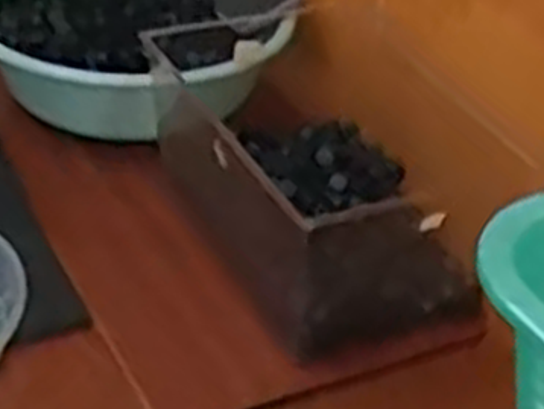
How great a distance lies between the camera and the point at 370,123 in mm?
1095

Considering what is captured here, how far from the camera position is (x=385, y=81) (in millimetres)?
1072

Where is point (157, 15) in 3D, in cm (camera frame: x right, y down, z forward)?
(-10.6, -17.6, 111.5)

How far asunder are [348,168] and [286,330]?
0.205 metres

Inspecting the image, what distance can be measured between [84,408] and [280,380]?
148 mm

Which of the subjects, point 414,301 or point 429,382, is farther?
point 429,382

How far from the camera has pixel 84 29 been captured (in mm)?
1113

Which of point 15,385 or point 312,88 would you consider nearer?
point 15,385

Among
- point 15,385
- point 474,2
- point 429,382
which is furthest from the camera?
point 429,382

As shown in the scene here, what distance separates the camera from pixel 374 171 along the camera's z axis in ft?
3.321

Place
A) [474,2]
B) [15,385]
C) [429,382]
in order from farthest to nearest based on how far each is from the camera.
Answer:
[429,382] > [474,2] > [15,385]

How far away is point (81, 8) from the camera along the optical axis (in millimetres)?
1154

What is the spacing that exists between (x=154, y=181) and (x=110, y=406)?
28.2 cm

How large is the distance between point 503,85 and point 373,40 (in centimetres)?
12.6

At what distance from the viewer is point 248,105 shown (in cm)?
109.6

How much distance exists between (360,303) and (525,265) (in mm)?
419

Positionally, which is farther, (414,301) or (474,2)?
(474,2)

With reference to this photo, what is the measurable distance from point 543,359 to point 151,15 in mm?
738

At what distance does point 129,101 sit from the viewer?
104.3 cm

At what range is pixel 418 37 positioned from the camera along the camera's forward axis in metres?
1.047

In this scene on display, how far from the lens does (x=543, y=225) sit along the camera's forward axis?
485 mm

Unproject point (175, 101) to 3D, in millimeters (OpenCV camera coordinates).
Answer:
(-84, -91, 1049)

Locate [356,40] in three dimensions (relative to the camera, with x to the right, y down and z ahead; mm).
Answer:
(78, -151, 1075)
